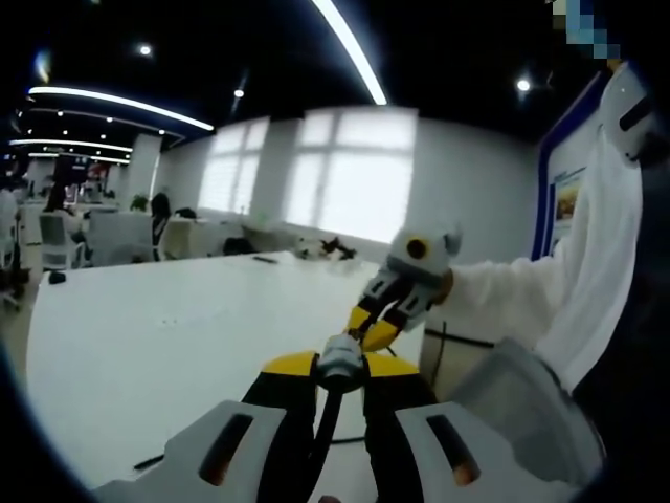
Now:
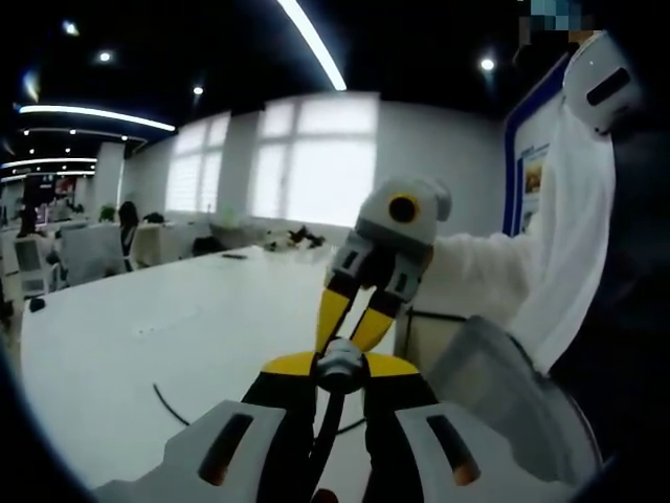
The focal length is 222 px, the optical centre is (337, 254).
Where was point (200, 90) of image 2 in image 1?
[241, 93]
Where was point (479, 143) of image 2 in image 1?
[514, 165]
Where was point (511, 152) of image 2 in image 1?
[544, 176]
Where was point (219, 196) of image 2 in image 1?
[253, 199]
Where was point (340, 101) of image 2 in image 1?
[380, 115]
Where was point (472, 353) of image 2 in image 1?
[500, 375]
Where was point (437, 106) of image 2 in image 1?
[474, 126]
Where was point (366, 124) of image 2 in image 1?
[404, 140]
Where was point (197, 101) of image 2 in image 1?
[236, 103]
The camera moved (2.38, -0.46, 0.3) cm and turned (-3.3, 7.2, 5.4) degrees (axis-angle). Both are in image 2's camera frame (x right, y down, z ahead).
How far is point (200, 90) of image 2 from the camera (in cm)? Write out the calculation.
Match in image 1: (241, 93)
Lens distortion: too large to triangulate
Estimated depth ~ 164.6 cm
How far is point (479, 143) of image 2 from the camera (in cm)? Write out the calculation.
Match in image 1: (514, 165)
Lens distortion: too large to triangulate
Estimated depth ~ 184.1 cm
